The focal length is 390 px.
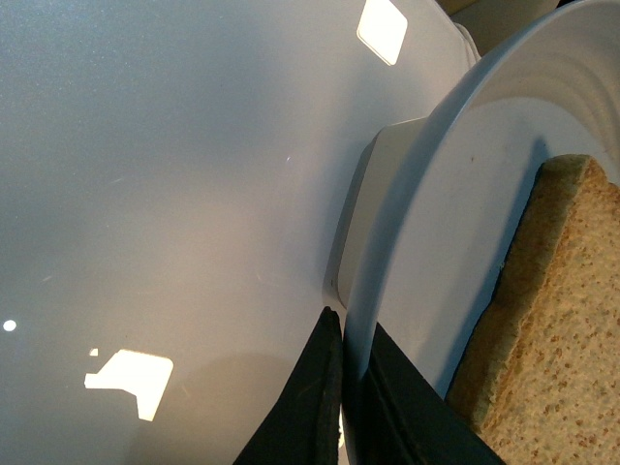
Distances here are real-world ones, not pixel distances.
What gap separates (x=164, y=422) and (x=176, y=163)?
235 mm

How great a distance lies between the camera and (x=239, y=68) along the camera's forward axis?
392mm

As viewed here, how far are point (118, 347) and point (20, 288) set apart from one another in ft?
0.283

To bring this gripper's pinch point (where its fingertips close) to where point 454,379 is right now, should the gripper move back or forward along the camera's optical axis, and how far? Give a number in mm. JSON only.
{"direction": "forward", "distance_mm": 33}

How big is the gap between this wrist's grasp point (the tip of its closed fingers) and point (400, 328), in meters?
0.026

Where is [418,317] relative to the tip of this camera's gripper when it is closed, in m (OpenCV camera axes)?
(0.026, 0.004, 0.021)

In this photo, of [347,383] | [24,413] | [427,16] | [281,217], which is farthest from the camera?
[427,16]

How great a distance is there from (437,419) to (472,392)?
0.237 feet

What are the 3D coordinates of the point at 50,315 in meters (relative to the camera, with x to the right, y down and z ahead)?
(-0.201, 0.060, 0.298)

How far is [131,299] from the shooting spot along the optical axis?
0.330 meters

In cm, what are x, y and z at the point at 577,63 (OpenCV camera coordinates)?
(9.1, -5.9, 13.0)

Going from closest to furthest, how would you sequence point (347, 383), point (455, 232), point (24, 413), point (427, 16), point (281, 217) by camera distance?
point (347, 383) → point (455, 232) → point (24, 413) → point (281, 217) → point (427, 16)

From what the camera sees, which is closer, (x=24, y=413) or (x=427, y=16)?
(x=24, y=413)

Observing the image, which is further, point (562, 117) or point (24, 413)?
point (24, 413)

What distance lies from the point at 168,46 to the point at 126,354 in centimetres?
27.6

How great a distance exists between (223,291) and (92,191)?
0.144 m

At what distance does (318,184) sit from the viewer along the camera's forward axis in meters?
0.438

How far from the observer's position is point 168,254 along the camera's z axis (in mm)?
348

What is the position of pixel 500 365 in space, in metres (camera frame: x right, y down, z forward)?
(0.062, 0.041, 0.124)

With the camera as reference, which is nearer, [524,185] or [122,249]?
[524,185]

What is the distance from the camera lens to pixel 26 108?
287 mm

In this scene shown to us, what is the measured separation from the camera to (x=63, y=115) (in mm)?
299

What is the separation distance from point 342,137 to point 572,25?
13.97 inches

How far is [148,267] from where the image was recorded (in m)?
0.339

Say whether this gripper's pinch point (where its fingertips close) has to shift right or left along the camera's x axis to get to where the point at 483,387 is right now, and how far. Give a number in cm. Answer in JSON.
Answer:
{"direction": "right", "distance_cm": 4.7}

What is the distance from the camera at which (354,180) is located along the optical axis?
466 millimetres

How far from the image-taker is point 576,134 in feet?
0.494
